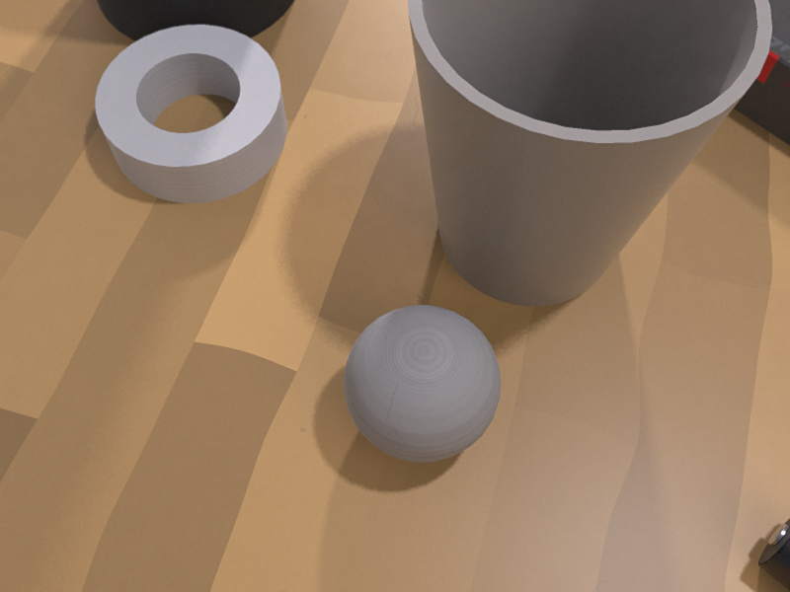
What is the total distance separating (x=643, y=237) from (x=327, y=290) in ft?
0.321

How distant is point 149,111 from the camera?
274 millimetres

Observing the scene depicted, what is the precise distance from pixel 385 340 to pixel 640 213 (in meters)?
0.068

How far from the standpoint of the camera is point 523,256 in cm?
21.6

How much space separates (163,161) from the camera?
24.9cm

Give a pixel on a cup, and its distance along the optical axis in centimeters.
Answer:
(574, 71), 23.8 centimeters

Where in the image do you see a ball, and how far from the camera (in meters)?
[422,383], 0.196 meters

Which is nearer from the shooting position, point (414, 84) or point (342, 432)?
point (342, 432)

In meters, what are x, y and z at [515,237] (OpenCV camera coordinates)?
(0.030, -0.014, 0.208)

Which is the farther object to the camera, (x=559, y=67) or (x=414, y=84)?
(x=414, y=84)

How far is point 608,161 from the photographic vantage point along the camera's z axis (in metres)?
0.169

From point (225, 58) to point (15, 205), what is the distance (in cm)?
8.0

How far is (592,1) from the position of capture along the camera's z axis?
22.0 cm

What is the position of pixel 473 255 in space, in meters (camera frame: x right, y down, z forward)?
(0.021, -0.011, 0.231)

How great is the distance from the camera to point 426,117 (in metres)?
0.200

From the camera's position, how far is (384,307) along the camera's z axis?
0.814 ft

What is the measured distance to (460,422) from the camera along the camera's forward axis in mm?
199

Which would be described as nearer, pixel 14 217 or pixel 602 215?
pixel 602 215
